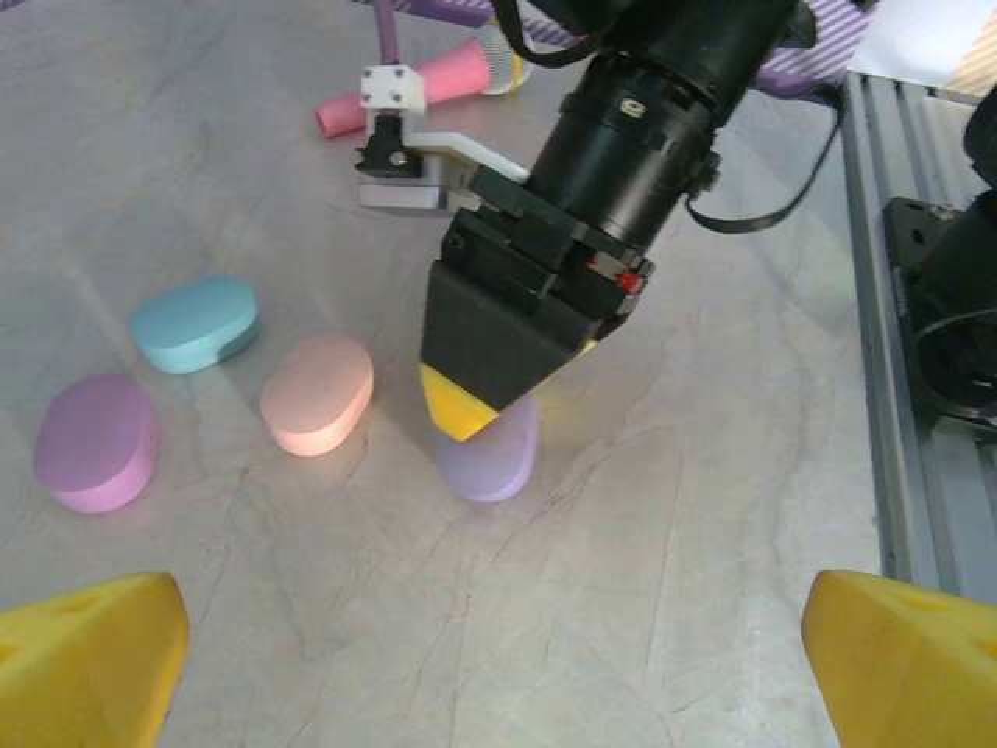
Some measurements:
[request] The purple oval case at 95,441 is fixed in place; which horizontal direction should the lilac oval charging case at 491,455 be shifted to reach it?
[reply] Left
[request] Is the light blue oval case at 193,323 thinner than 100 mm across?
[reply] Yes
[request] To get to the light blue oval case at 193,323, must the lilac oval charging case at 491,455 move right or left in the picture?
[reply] Left
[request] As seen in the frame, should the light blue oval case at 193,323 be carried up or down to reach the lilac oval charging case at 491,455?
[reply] Down
